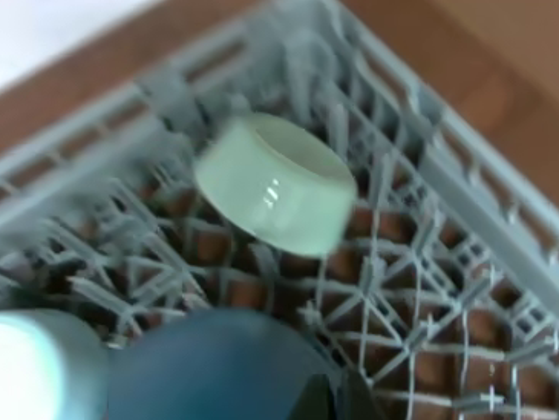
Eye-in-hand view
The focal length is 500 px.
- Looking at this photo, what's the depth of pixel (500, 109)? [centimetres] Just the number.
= 43.1
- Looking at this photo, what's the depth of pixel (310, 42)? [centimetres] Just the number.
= 42.9
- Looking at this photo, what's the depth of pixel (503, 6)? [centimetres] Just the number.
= 45.8
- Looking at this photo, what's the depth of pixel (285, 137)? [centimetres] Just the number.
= 33.3
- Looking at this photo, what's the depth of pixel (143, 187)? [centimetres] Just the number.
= 43.6
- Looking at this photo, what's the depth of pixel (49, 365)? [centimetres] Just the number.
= 30.6
